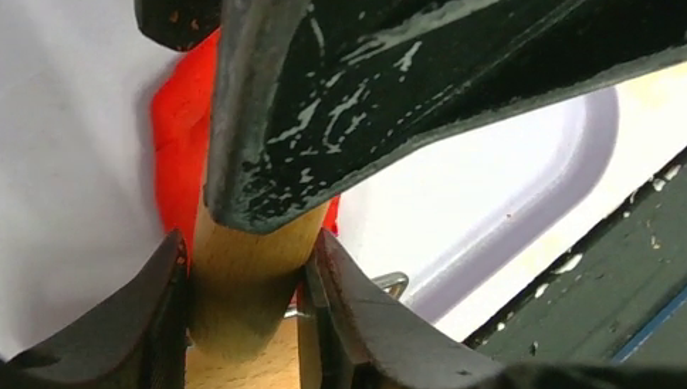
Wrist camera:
Q: Work out how far the point at x=436, y=92 is from the camera's viewpoint.
A) 74 millimeters
B) 46 millimeters
C) 120 millimeters
D) 194 millimeters
A: A)
Q: Estimate the distance that separates the point at x=442, y=210 and the point at x=484, y=264.
A: 32 millimeters
Q: How far would I have to move to get from the point at x=476, y=331 to the pale wooden rolling pin at x=244, y=313 in a straight line?
A) 163 millimeters
B) 282 millimeters
A: A)
Q: Range to the pale wooden rolling pin at x=244, y=313?
A) 54 millimeters
B) 121 millimeters
C) 80 millimeters
D) 36 millimeters
A: B)
